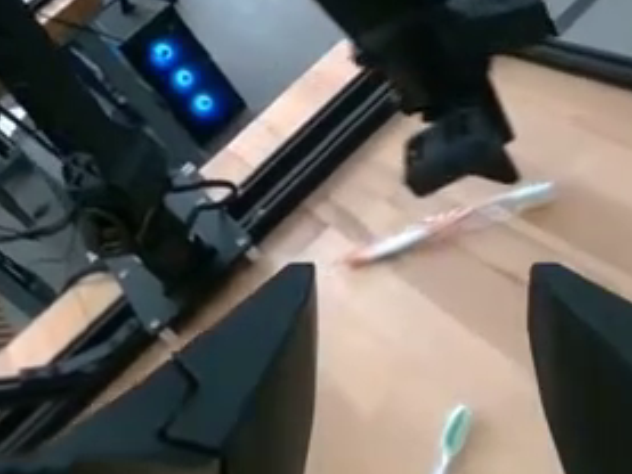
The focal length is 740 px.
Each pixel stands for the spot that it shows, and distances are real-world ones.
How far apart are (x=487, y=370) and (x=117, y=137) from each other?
35.1 cm

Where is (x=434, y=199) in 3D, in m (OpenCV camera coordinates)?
(0.102, -0.033, 0.632)

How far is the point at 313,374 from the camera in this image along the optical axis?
10.1 cm

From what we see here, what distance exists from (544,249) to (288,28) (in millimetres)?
2689

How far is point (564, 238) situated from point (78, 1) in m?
1.512

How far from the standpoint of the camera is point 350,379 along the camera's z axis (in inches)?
21.97

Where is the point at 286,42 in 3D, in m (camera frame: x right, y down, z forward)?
(-0.120, -0.801, 2.988)

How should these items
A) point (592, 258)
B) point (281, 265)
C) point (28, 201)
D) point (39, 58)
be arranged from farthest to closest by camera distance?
point (28, 201)
point (281, 265)
point (39, 58)
point (592, 258)

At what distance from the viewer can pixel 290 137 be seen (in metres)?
0.778

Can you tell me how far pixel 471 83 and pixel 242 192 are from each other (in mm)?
352

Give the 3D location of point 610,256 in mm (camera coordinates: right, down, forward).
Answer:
(203, 13, 501)

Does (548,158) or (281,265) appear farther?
(281,265)

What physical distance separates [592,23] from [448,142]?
189.1 cm

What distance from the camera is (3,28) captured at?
1.741ft

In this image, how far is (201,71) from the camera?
259.2cm

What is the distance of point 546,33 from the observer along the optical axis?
1.423 feet

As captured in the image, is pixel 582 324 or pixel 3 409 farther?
pixel 3 409

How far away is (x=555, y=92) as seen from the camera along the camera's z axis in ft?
2.081

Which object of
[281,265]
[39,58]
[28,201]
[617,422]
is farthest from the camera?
[28,201]

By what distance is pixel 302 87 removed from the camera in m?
0.863

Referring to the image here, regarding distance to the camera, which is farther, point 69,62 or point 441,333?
point 69,62

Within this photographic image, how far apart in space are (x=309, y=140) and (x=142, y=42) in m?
1.846

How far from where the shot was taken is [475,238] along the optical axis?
0.578 meters
